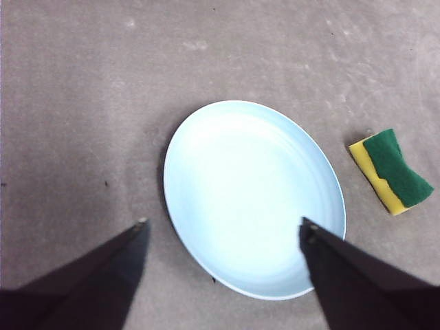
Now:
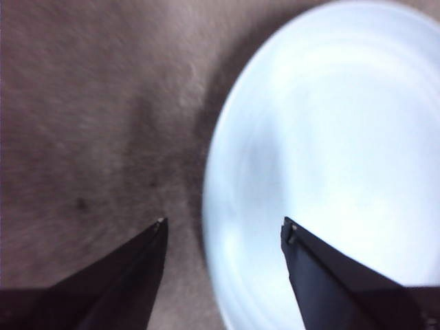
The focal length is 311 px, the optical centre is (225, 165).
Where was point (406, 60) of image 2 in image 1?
[270, 131]
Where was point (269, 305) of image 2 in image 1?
[202, 243]
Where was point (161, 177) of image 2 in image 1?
[145, 176]
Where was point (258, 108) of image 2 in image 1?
[192, 146]
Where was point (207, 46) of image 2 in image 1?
[168, 122]
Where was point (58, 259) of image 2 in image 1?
[94, 208]
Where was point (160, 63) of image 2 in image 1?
[145, 128]
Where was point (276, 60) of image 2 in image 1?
[199, 126]
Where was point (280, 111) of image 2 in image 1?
[204, 150]
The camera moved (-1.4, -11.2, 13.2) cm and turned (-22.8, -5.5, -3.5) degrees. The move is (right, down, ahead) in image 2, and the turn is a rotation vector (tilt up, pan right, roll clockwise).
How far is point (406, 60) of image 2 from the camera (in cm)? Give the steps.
In image 1: (270, 131)
Lens distortion: small
With the camera's turn undone = (270, 131) rotated by (22.8, 5.5, 3.5) degrees = (316, -5)
Shift in x = 316 - 406 = -90 px
Pixels from centre = 316 - 225 = 91 px
Depth = (focal length × move right - pixels from centre × move ahead) / shift = (311 × (-1.4) - 91 × 13.2) / (-90) = (-435.4 - 1201.2) / (-90) = -1636.6 / (-90) = 18.2 cm
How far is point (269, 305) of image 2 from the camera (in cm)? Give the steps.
In image 1: (202, 243)
Lens distortion: small
With the camera's turn undone = (202, 243) rotated by (22.8, 5.5, 3.5) degrees = (232, 117)
Shift in y = 117 - 305 = -188 px
Pixels from centre = 117 - 165 = -48 px
Depth = (focal length × move down - pixels from centre × move ahead) / shift = (311 × (-11.2) - (-48) × 13.2) / (-188) = (-3483.2 - (-633.6)) / (-188) = -2849.6 / (-188) = 15.2 cm
